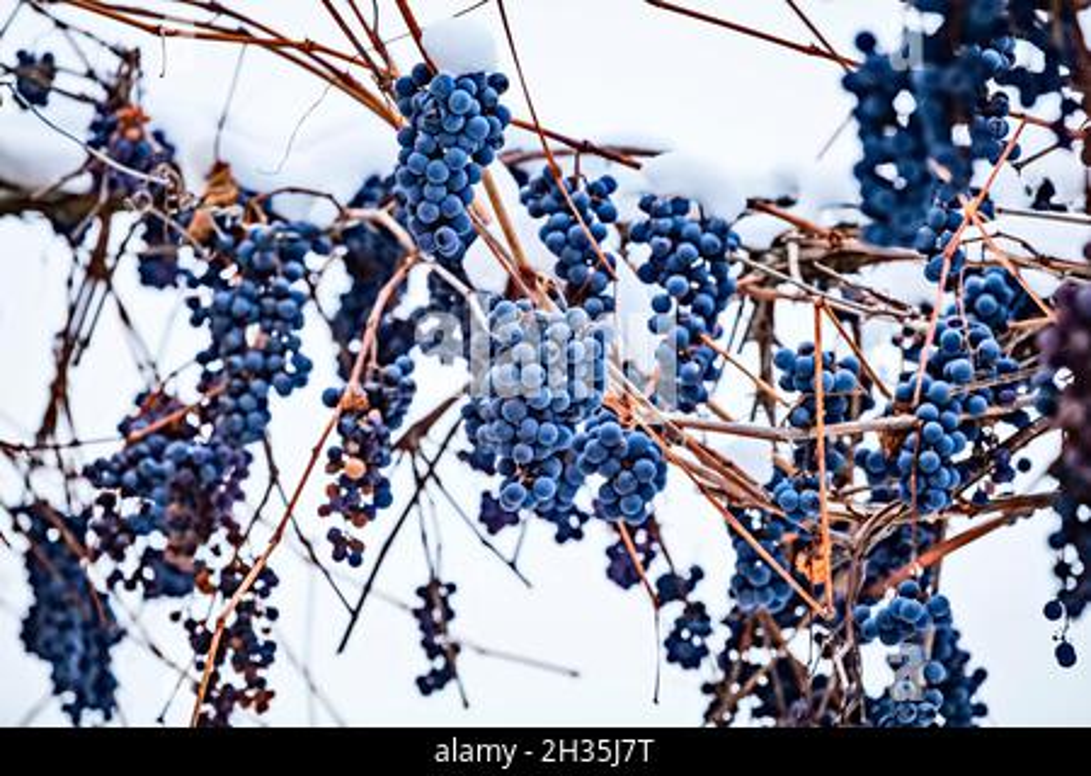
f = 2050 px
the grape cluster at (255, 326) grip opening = 0.06 metres
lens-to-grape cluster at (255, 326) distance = 1.27 metres
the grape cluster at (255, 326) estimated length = 0.13 metres
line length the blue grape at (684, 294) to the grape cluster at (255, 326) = 0.28 metres
